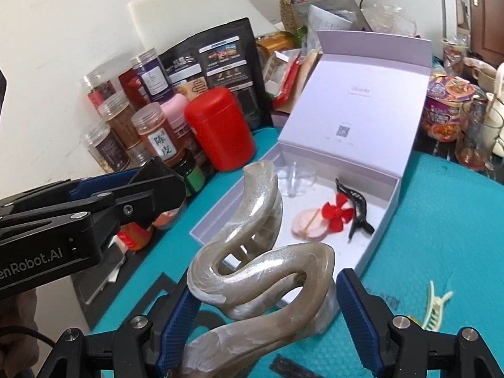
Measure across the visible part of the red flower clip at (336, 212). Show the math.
Physical size ≈ 4.0 cm
Endpoints: (328, 202), (345, 223)
Size in the image = √((345 - 328)² + (223 - 202)²) = 27 px
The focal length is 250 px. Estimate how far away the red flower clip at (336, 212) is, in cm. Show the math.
Distance = focal length · physical size / size in the image = 250 · 4.0 / 27 = 37.0 cm
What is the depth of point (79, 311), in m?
0.39
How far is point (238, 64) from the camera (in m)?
0.45
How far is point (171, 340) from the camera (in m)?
0.07
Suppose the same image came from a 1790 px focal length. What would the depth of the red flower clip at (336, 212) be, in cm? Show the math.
Distance = focal length · physical size / size in the image = 1790 · 4.0 / 27 = 265.2 cm
